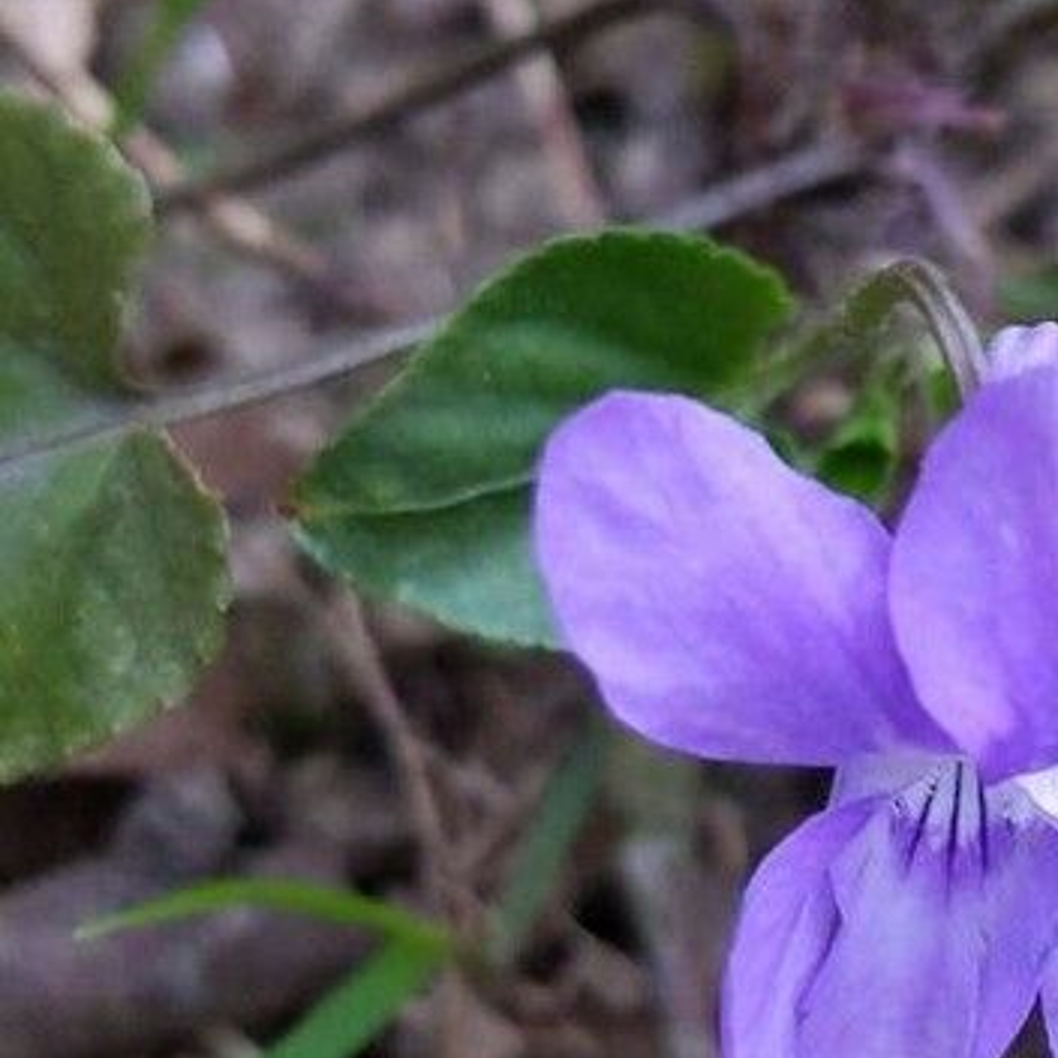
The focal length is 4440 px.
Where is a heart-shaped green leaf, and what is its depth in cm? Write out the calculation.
Location: (503, 410)
Opposite edges: (341, 572), (713, 241)
Size in pixels = √((713 − 341)² + (572 − 241)²) = 498 px
Physical size ≈ 1.2 cm
Depth = focal length × physical size ÷ size in pixels = 4440 × 1.2 ÷ 498 = 10.7 cm
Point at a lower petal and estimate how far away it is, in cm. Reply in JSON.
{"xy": [776, 993], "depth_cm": 10.1}
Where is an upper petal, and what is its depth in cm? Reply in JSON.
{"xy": [1047, 566], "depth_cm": 9.4}
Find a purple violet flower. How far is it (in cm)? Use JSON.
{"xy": [939, 758], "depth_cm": 10.3}
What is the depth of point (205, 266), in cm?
14.5
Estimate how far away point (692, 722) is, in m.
0.10
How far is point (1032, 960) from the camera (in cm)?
10.3
